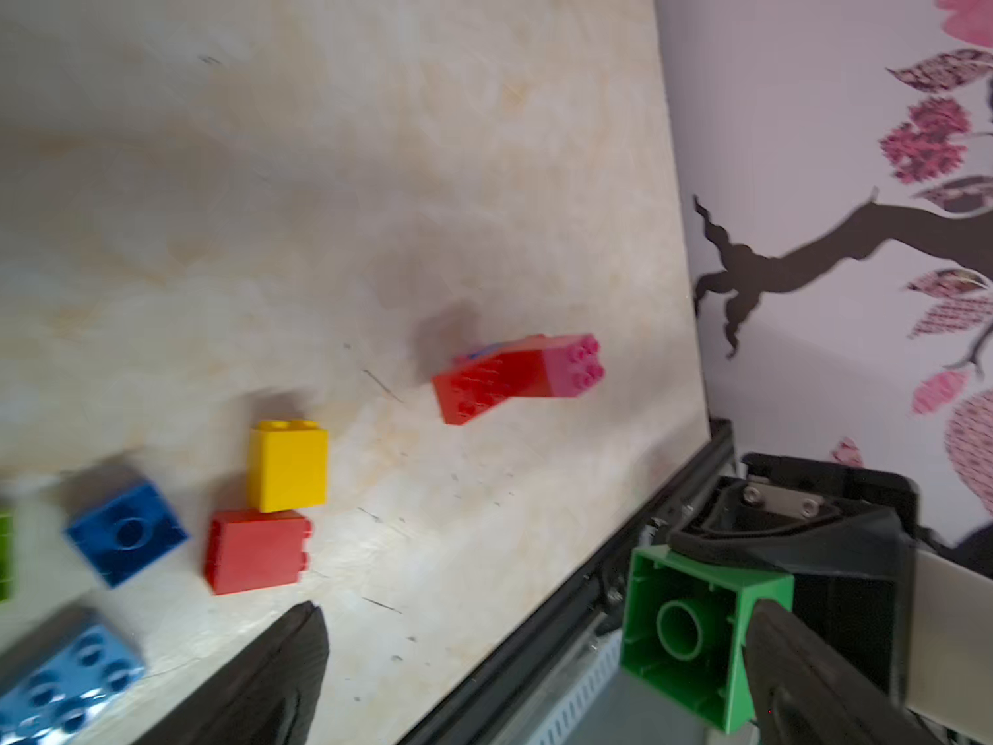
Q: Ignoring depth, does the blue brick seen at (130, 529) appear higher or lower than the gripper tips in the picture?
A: In the picture, the blue brick seen at (130, 529) appears higher than the gripper tips.
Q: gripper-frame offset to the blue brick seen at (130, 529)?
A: Go 17.7 cm left, 5.6 cm down and 8.5 cm forward.
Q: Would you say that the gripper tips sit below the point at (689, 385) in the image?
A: Yes.
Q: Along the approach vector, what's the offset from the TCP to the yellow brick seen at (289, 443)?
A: I'd say 13.1 cm.
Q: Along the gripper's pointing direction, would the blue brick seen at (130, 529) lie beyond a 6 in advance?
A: No.
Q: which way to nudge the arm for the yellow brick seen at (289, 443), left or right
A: Left, I think.
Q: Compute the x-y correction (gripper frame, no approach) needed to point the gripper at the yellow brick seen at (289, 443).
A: Move 12.6 cm left and 4.5 cm down.
